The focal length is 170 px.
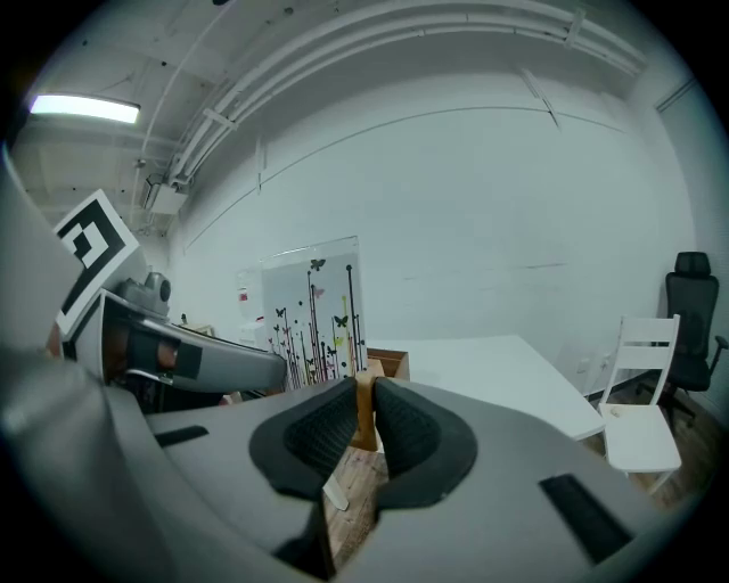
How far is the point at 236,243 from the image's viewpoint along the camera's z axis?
1.573 meters

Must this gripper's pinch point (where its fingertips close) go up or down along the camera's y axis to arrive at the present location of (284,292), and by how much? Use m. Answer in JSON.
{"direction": "up", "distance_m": 0.052}

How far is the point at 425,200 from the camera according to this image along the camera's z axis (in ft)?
2.956

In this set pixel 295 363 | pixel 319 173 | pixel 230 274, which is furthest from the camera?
pixel 230 274

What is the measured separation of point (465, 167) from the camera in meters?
0.785

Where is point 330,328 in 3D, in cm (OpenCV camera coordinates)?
(-2.4, 2.6, 11.4)

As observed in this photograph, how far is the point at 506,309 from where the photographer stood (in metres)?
0.811

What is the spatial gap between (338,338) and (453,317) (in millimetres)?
979

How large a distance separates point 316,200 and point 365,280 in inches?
27.51

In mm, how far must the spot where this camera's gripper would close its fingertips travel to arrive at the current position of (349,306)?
43

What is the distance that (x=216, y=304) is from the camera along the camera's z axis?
1905mm

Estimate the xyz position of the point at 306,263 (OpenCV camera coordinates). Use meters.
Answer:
(-0.041, -0.019, 0.116)

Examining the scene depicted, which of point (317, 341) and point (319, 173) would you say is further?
point (319, 173)

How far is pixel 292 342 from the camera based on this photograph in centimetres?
12.4

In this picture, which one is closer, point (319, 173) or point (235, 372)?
point (235, 372)

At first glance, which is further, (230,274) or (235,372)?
(230,274)

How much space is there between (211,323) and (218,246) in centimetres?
121.4

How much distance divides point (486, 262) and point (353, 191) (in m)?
0.922

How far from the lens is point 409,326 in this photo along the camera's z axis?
103.1 centimetres

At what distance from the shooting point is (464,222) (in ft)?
2.765

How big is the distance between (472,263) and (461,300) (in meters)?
0.212

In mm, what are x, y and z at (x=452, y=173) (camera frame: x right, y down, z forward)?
(500, -675, 817)

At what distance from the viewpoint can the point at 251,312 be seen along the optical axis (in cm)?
126.1

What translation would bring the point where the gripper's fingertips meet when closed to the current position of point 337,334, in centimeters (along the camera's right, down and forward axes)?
(-1.2, -2.4, 0.6)

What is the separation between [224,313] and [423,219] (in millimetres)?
2426

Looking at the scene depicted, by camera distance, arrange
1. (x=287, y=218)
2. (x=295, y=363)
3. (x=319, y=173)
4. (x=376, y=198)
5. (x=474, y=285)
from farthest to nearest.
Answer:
(x=287, y=218), (x=319, y=173), (x=376, y=198), (x=474, y=285), (x=295, y=363)

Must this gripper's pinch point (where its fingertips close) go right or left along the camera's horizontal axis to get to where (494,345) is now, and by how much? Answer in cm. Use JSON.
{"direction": "right", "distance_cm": 57.4}
